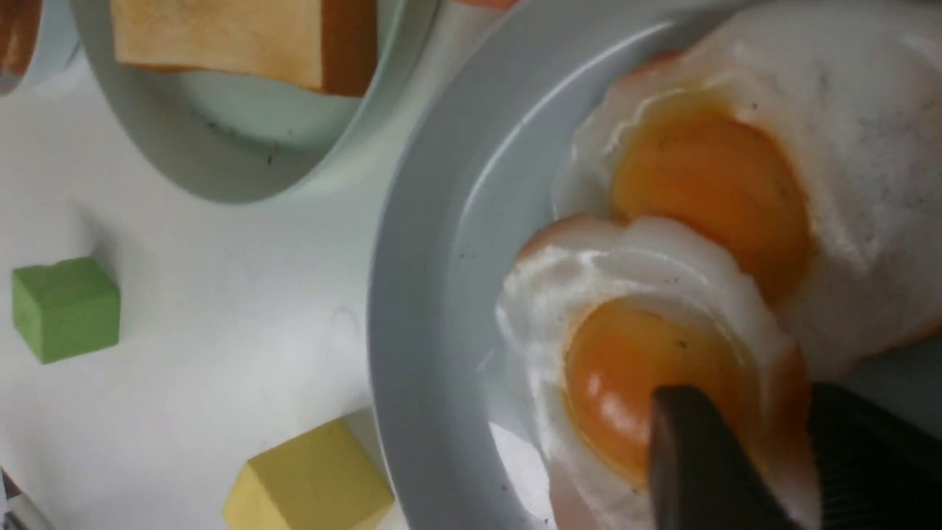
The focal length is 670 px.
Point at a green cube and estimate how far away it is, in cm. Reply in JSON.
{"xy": [67, 297], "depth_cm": 31.5}
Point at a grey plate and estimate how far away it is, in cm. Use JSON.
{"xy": [469, 196], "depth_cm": 16.0}
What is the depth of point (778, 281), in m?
0.113
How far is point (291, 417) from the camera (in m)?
0.252
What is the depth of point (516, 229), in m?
0.158
